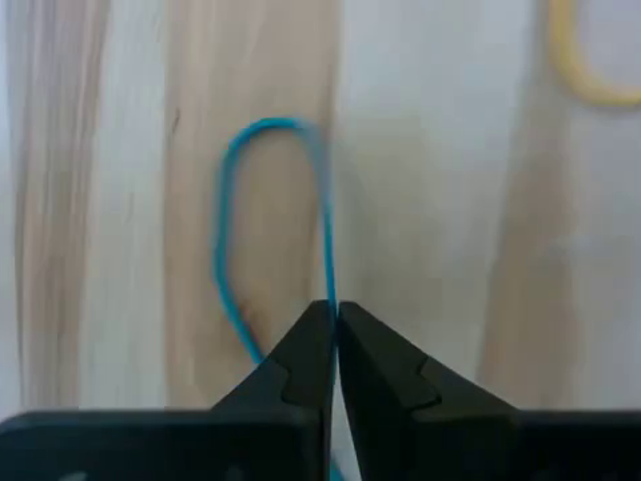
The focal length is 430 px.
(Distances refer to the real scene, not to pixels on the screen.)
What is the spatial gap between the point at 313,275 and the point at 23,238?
0.275 ft

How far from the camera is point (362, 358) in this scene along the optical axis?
0.263ft

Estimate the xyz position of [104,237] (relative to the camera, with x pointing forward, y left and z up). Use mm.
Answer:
(118, 60, 1)

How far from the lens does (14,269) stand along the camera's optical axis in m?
0.120

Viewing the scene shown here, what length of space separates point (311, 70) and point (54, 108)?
7.0 cm

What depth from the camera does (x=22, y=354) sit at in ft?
0.410

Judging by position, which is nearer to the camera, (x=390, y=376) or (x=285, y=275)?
(x=390, y=376)

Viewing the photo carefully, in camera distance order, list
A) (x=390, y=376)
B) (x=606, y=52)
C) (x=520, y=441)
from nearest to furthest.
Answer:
(x=520, y=441) → (x=390, y=376) → (x=606, y=52)

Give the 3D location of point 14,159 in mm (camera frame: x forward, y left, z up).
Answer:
(115, 85, 23)

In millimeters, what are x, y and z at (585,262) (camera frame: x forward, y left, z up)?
(113, -67, -6)

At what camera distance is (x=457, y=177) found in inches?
4.37

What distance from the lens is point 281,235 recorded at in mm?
115

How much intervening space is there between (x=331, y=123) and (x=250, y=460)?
89 mm

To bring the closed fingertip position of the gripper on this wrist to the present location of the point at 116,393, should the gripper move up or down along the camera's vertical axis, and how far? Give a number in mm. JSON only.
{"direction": "down", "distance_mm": 26}

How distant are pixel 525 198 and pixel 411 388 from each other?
0.068 metres

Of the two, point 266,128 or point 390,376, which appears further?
point 266,128

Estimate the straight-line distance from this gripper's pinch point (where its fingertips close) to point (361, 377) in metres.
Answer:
0.029

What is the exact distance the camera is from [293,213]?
114 mm

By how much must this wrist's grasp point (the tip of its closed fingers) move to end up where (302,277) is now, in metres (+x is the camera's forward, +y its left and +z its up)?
(0.007, 0.009, 0.010)

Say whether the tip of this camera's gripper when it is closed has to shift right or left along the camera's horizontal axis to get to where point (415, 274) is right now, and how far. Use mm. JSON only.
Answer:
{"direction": "right", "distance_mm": 21}

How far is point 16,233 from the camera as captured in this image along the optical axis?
0.119 metres

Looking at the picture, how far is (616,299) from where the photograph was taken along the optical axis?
114mm

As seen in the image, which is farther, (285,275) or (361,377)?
(285,275)

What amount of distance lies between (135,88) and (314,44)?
0.157 ft

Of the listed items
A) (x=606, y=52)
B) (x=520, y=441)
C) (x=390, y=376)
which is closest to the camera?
(x=520, y=441)

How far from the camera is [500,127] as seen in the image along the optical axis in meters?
0.109

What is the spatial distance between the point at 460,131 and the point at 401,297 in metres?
0.045
